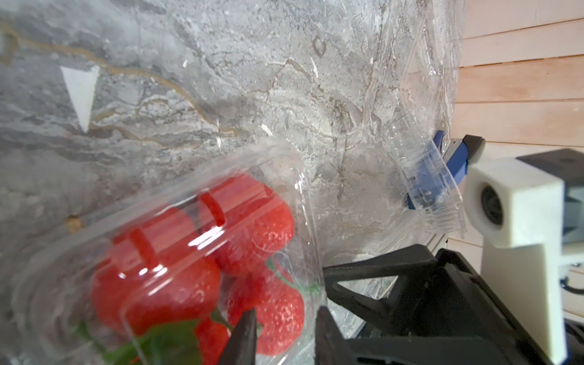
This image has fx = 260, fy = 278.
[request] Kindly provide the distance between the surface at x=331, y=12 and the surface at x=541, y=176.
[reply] 13.9 centimetres.
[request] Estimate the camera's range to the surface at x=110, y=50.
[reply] 8.3 centimetres.
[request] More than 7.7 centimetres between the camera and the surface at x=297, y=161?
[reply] Yes.
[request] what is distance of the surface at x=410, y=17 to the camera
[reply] 25.8 centimetres.
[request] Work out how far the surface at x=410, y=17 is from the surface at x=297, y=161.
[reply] 20.7 centimetres.
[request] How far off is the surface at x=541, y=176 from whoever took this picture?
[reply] 11.1 centimetres.
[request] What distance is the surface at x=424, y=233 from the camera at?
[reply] 43.5 centimetres.
